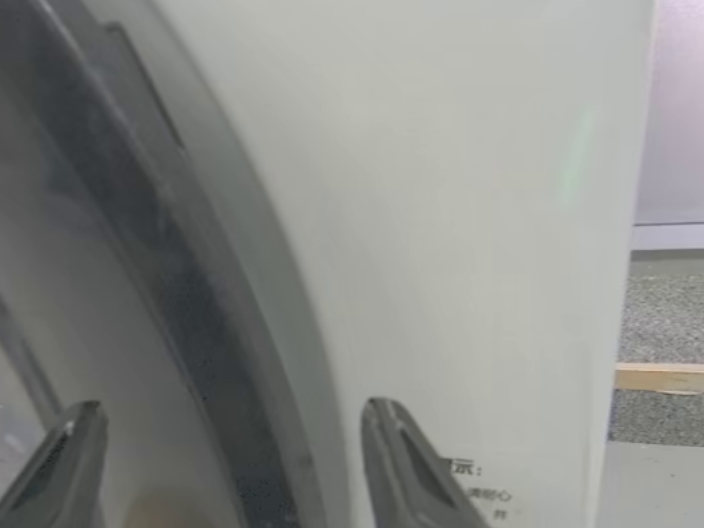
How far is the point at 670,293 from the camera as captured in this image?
1061mm

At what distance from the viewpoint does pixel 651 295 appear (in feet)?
3.473

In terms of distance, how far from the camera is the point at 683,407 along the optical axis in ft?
2.998

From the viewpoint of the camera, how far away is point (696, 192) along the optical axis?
111.8cm
